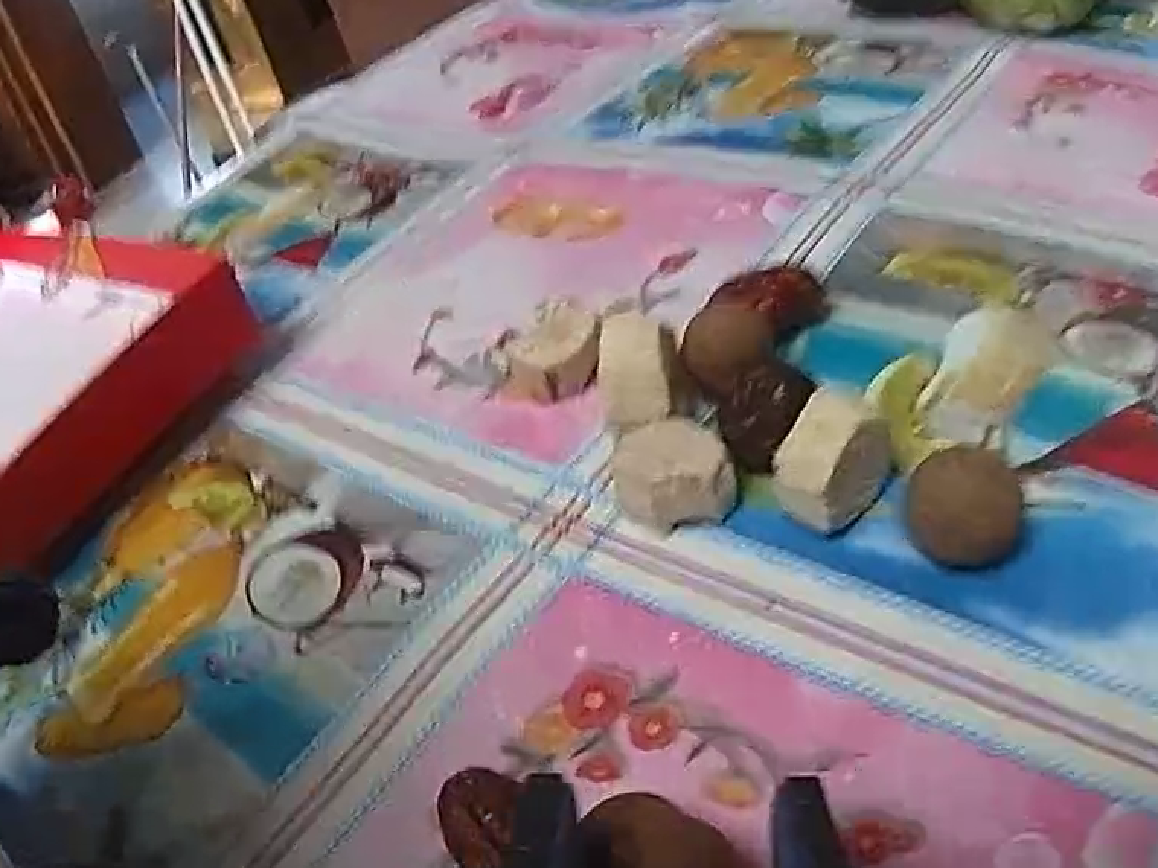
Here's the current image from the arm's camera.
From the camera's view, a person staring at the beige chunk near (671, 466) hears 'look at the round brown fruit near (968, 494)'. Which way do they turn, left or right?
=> Right.
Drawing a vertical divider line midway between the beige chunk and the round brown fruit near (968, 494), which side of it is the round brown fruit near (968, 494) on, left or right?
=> Right.
